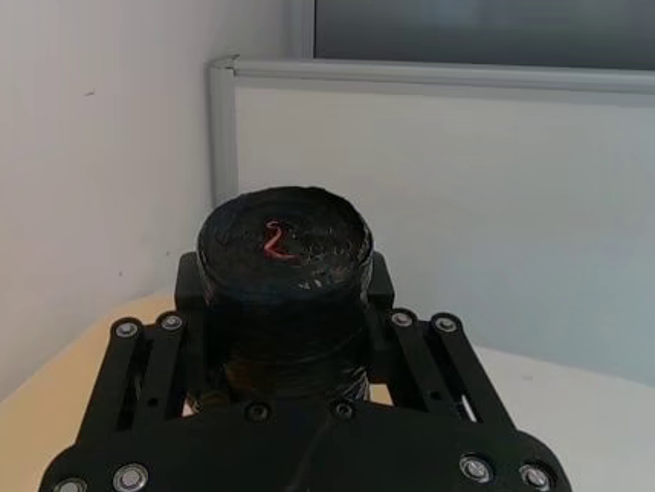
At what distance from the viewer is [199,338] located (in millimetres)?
154

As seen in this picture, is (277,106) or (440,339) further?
(277,106)

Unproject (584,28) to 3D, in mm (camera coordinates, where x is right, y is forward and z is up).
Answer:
(407, 974, 347)

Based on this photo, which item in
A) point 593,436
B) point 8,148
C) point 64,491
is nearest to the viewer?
point 64,491

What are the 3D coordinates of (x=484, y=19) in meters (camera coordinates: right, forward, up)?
(0.257, 0.992, 0.372)

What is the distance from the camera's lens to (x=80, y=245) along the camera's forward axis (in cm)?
50.9

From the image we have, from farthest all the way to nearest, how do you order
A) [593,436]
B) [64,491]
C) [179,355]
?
1. [593,436]
2. [179,355]
3. [64,491]

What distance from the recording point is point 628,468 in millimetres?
474

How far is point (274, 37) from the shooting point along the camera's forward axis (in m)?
0.826

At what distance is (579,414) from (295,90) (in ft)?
1.359

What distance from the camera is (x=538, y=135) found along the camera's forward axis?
0.627 metres

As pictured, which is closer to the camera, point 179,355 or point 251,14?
point 179,355

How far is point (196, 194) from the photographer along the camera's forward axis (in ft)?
2.283

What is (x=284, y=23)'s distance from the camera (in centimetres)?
85.8

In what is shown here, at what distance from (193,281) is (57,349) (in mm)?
412

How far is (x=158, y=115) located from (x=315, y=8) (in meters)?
0.540

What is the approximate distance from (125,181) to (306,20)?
52.2 centimetres

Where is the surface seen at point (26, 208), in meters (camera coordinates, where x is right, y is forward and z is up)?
(-0.228, 0.437, 0.028)

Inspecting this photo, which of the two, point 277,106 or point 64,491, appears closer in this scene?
point 64,491

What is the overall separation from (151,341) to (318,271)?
4.6cm

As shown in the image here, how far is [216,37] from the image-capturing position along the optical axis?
0.659 meters

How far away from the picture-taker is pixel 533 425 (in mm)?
507

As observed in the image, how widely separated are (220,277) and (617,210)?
0.596 meters
